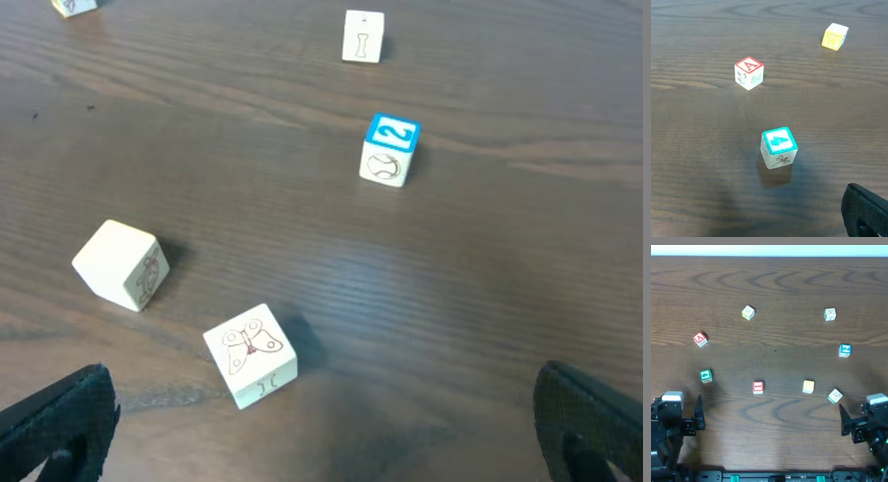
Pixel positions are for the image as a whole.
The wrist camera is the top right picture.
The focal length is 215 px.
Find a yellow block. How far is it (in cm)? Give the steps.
Position in the image: (835, 36)
Edges: (824, 33), (844, 40)
Size in pixels = √((844 - 824)² + (40 - 33)²) = 21 px
Physical size ≈ 3.5 cm
Distance from the camera = focal length · physical size / size in pixels = 215 · 3.5 / 21 = 35.8 cm
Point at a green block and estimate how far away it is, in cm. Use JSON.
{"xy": [779, 147], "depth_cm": 21.1}
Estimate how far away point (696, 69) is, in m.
0.34
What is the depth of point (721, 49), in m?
0.37
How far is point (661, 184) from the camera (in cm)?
22.0
